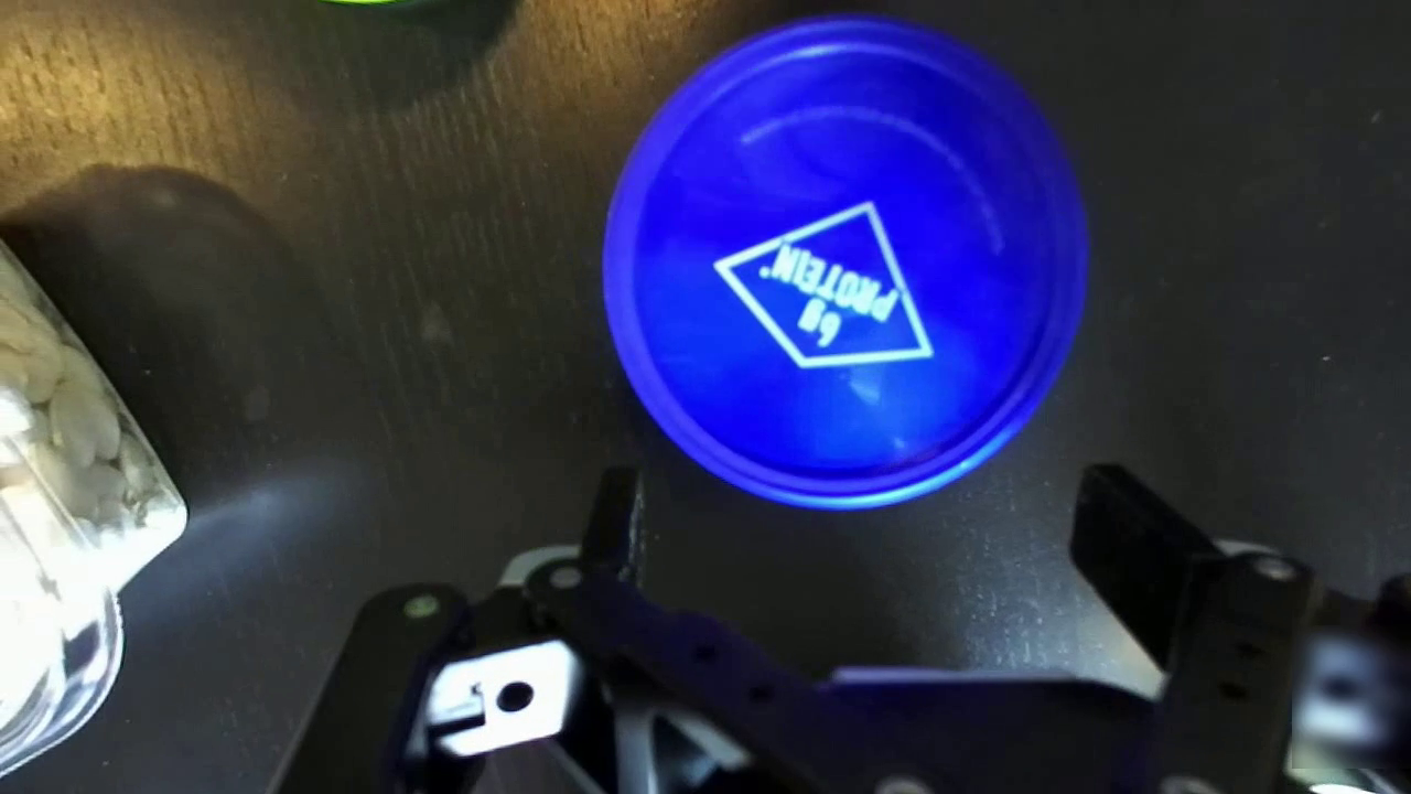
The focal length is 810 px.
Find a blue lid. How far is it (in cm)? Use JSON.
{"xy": [844, 251], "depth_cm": 14.5}
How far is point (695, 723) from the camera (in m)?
0.084
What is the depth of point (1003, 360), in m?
0.149
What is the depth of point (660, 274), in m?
0.144
